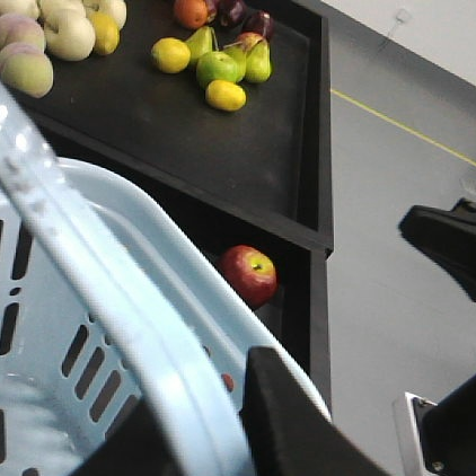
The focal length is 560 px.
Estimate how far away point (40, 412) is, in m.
0.334
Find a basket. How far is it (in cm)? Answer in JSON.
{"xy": [24, 332], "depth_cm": 32.7}
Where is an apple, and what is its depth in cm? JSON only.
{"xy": [245, 265], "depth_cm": 60.7}
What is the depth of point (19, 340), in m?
0.331
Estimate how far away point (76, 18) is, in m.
0.847
